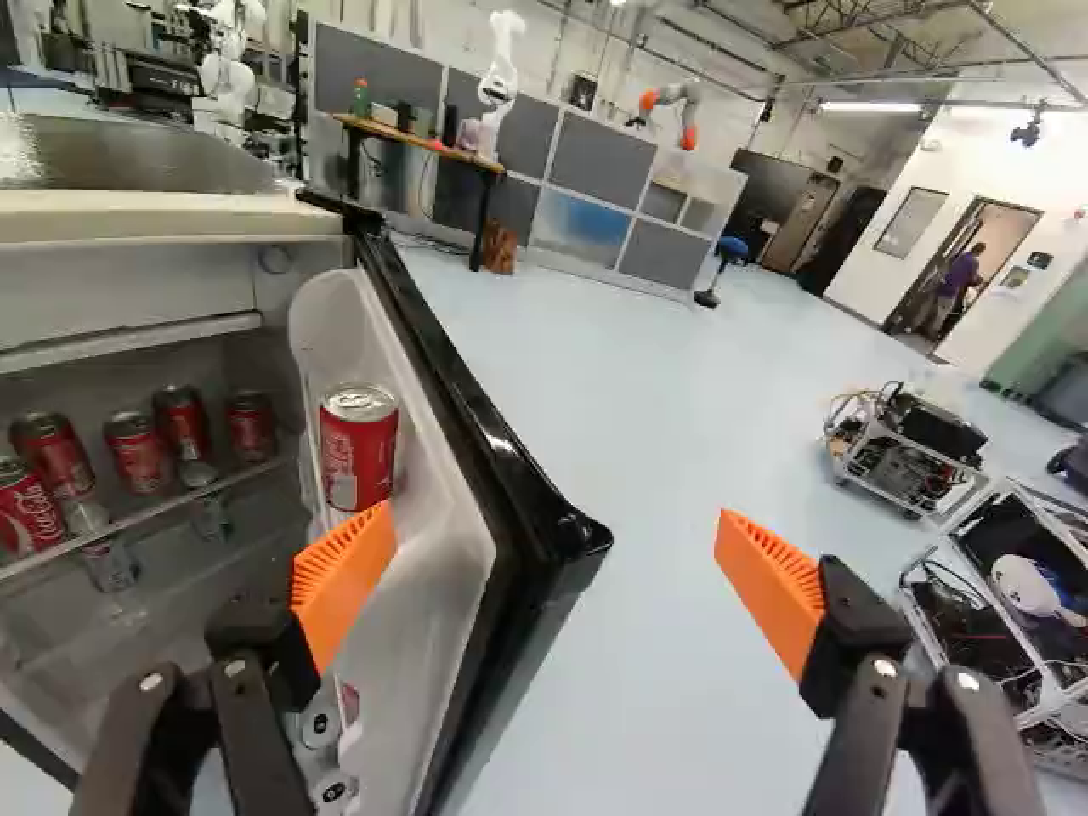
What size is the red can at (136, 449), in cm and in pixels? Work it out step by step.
Real size ~ 10.9 cm
Edges: (122, 412), (153, 491)
Size in the image = sqrt((153 - 122)**2 + (491 - 412)**2) = 85 px
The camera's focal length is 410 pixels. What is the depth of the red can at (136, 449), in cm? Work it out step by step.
Distance from the camera = focal length * real size / size in the image = 410 * 10.9 / 85 = 52.6 cm
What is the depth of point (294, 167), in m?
2.55
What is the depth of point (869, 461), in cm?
195.6
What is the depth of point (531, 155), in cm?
319.3
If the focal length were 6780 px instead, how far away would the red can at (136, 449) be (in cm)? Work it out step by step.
Distance from the camera = focal length * real size / size in the image = 6780 * 10.9 / 85 = 869.4 cm
